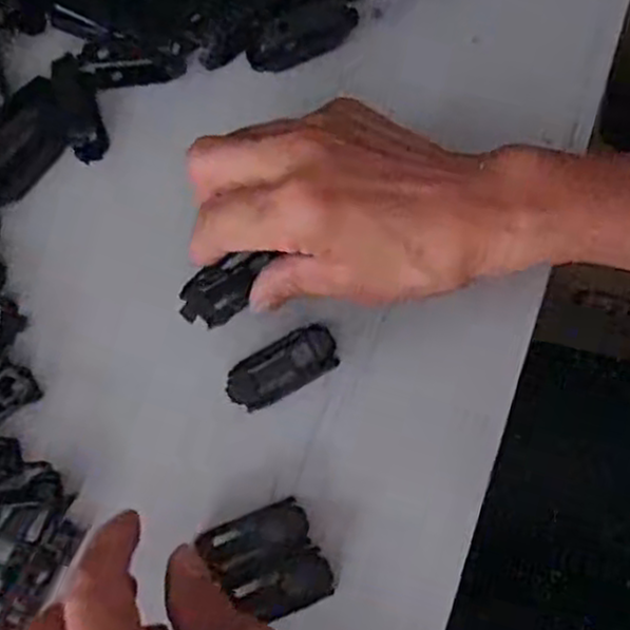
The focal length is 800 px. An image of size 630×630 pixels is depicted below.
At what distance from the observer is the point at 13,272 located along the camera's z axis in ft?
1.234

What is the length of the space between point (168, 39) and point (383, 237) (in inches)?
6.64

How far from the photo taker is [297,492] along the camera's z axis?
0.344 metres

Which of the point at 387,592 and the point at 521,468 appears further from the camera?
the point at 521,468

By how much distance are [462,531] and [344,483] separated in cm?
5.5

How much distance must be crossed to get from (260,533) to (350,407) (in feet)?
0.215

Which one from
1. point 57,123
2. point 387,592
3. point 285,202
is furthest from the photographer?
point 57,123

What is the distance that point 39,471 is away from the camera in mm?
344

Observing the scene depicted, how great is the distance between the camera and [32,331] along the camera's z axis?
1.213 ft

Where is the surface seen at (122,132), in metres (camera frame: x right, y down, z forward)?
(-0.091, -0.087, 0.389)

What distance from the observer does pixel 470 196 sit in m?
0.299

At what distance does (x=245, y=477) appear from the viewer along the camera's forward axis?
1.135 ft

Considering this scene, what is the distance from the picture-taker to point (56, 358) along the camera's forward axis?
1.198 ft

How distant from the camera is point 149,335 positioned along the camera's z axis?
0.361 metres

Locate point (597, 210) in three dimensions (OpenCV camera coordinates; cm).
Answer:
(11.0, -4.0, 30.2)

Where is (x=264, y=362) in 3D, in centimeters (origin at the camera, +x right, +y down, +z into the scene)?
(-2.2, 2.1, 35.3)

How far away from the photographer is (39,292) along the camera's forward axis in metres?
0.373

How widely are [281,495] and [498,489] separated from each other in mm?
179

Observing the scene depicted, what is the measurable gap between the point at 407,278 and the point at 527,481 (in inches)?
8.85

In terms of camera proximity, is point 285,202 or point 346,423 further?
point 346,423

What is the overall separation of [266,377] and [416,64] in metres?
0.172

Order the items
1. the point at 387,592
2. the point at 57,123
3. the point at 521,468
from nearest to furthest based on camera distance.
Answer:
the point at 387,592 < the point at 57,123 < the point at 521,468
